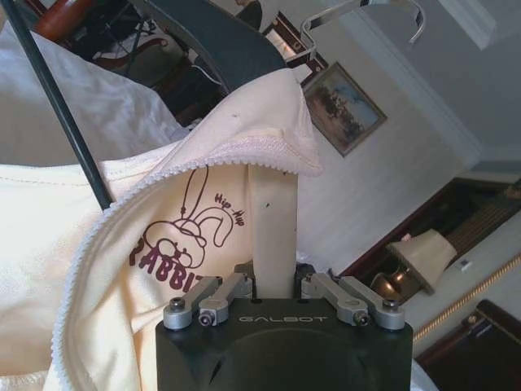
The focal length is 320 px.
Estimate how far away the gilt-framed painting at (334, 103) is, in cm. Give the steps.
True size ≈ 82.3 cm
Opposite edges: (313, 79), (365, 137)
Size in the image = √((365 - 313)² + (137 - 79)²) = 78 px
Distance = focal length · true size / size in the image = 320 · 82.3 / 78 = 337.6 cm
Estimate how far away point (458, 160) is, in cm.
336.4
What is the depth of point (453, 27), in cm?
239.9
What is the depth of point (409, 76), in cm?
330.2
